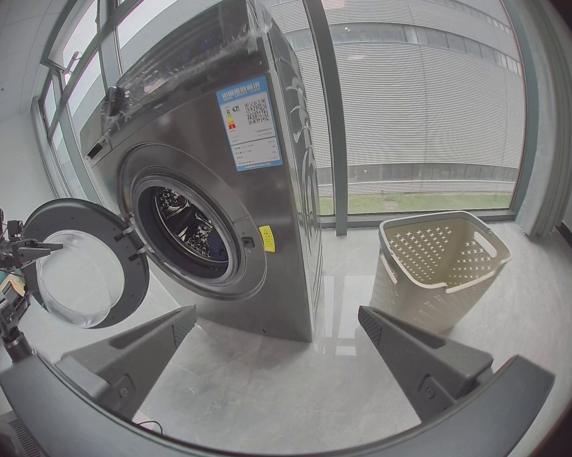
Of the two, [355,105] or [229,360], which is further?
[355,105]

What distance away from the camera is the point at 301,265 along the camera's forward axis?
327 millimetres

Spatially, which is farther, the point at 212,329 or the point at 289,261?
the point at 212,329

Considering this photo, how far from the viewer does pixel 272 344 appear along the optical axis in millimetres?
576

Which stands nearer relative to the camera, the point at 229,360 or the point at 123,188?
the point at 123,188

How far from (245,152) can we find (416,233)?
58.8cm

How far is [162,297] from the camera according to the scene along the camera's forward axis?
807 millimetres

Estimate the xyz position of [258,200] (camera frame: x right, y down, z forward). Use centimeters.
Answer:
(-4.3, -4.4, 26.4)

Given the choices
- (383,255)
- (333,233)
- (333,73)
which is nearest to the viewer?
(383,255)

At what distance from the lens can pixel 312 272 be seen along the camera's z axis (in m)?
0.408

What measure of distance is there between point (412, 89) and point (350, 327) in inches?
43.89

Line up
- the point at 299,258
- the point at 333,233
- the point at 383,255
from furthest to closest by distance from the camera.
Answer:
1. the point at 333,233
2. the point at 383,255
3. the point at 299,258

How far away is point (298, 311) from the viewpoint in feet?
1.418

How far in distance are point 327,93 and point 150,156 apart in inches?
28.72

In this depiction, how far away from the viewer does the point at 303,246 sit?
1.013ft

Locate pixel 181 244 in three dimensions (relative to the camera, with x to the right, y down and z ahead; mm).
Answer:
(-346, 55, 519)

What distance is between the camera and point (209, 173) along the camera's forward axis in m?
0.257

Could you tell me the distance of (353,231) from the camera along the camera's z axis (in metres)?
1.059

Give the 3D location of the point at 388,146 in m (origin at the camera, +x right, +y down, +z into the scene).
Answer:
(0.555, -0.432, 0.802)

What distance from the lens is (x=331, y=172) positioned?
0.886 metres

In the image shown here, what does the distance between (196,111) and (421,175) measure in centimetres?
114.0

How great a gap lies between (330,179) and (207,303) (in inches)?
32.50

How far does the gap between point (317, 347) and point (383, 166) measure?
93.5cm
